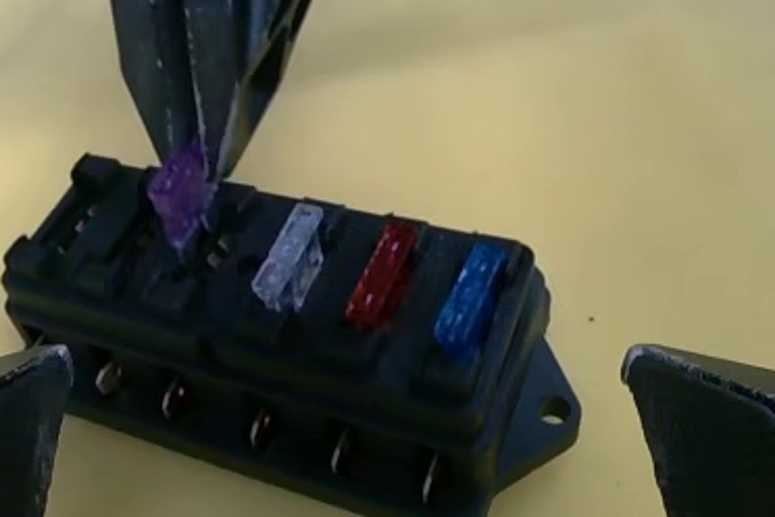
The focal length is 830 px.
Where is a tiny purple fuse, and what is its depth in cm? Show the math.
Pixel: (180, 192)
Edge pixels: (154, 210), (216, 185)
Span in the image = √((216 − 154)² + (210 − 185)²) = 67 px
Real span ≈ 1.1 cm
Distance = focal length × real span / span in the image = 830 × 1.1 / 67 = 13.6 cm
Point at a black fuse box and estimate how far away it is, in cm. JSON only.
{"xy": [407, 434], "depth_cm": 12.9}
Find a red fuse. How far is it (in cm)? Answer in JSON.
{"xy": [376, 299], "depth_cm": 13.3}
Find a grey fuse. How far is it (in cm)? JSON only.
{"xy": [292, 267], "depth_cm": 13.8}
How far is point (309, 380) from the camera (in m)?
0.133
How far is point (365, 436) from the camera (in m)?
0.139
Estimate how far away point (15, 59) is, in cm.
23.6
